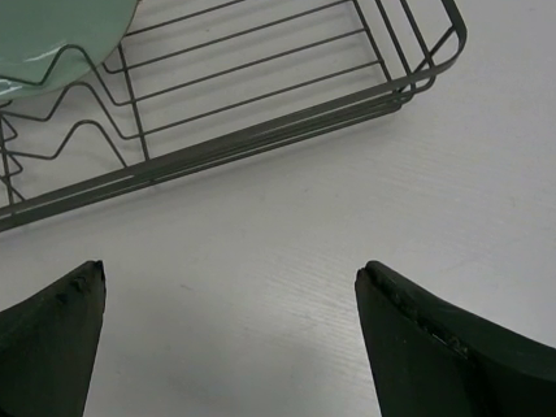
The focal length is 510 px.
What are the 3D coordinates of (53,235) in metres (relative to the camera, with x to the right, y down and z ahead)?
(-0.172, 0.021, 0.379)

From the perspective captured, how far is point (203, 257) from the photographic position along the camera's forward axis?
0.372 m

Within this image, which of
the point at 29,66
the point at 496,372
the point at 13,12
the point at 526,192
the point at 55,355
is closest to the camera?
the point at 496,372

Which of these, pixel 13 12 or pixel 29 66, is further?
pixel 29 66

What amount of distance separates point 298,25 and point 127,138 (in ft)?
0.542

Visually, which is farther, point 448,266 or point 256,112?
point 256,112

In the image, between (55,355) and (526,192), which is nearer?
(55,355)

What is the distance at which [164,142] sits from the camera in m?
0.392

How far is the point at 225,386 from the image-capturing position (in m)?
0.350

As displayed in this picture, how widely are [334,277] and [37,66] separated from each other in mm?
254

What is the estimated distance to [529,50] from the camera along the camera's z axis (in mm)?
407

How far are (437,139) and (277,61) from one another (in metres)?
0.137

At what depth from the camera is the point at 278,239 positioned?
1.228 ft

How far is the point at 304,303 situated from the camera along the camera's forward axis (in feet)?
1.190

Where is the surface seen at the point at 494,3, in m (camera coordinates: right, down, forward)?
(0.173, -0.165, 0.417)

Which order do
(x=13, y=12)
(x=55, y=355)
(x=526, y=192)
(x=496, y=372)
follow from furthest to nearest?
(x=526, y=192)
(x=13, y=12)
(x=55, y=355)
(x=496, y=372)

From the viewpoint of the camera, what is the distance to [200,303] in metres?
0.364

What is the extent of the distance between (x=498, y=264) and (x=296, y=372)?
158 millimetres

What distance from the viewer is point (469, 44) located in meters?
0.410

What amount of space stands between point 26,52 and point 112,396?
24.3cm

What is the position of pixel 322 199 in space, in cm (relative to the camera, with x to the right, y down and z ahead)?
(3.2, -0.7, 38.1)

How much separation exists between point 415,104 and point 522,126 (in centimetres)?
8.0

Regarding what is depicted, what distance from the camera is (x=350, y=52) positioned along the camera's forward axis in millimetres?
406
